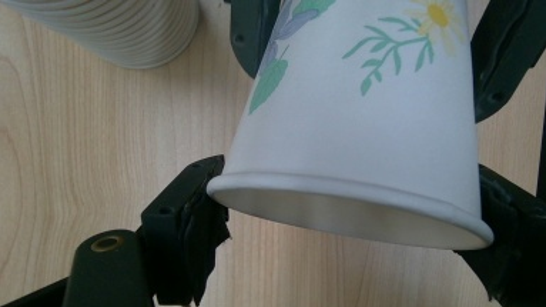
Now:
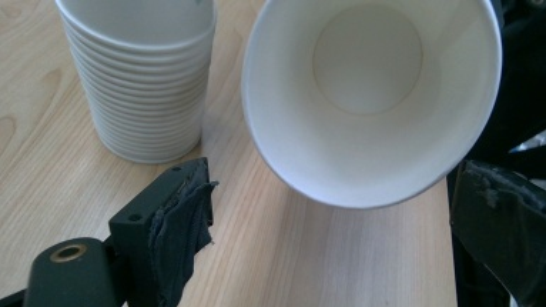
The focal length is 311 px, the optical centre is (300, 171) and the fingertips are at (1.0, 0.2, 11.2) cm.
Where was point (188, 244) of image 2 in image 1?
[211, 238]
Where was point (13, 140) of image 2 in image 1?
[23, 83]
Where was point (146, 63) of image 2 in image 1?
out of view
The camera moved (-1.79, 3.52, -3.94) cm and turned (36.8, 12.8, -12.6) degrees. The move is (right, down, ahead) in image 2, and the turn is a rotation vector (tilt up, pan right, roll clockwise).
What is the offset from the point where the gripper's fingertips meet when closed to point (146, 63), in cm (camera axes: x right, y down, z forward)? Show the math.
In image 1: out of view, so can't triangulate
Depth ≈ 14.7 cm
Right of the camera ≈ -7.4 cm
Down from the camera ≈ -5.2 cm
Offset = (right, down, depth) − fingertips = (-7.4, -5.2, 14.7) − (1.0, 0.2, 11.2) = (-8.4, -5.4, 3.5) cm
If I closed now, would that point be between the fingertips? no
